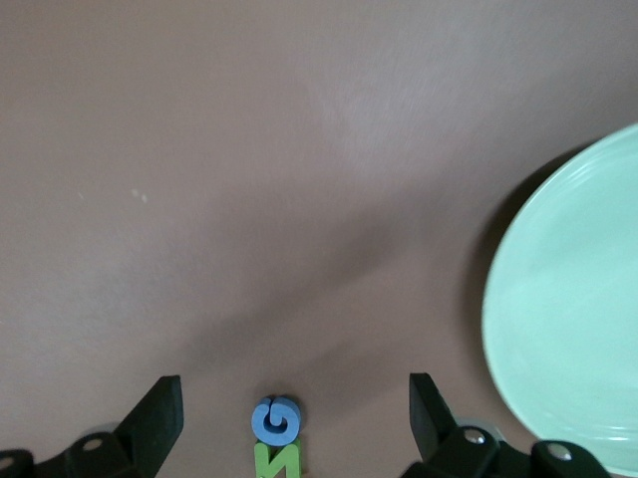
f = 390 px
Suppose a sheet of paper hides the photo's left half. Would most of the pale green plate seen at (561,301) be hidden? no
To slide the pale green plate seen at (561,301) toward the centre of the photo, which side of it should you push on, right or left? right
